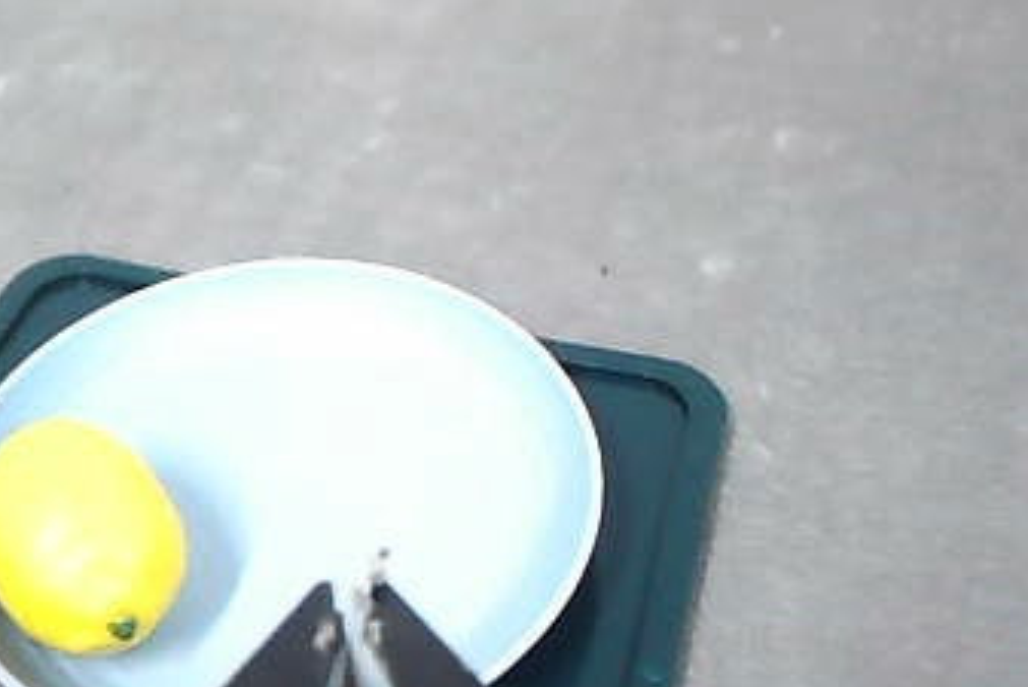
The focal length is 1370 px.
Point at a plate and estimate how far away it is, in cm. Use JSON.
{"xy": [330, 416], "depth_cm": 45.7}
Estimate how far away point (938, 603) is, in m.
0.403
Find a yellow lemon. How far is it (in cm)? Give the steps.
Pixel: (71, 523)
Opposite edges: (6, 606), (149, 464)
Apparent size = sqrt((149 - 6)**2 + (606 - 464)**2) = 202 px
Real size ~ 5.4 cm
Depth = focal length * real size / apparent size = 1370 * 5.4 / 202 = 36.6 cm
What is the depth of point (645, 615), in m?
0.399
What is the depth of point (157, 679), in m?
0.390
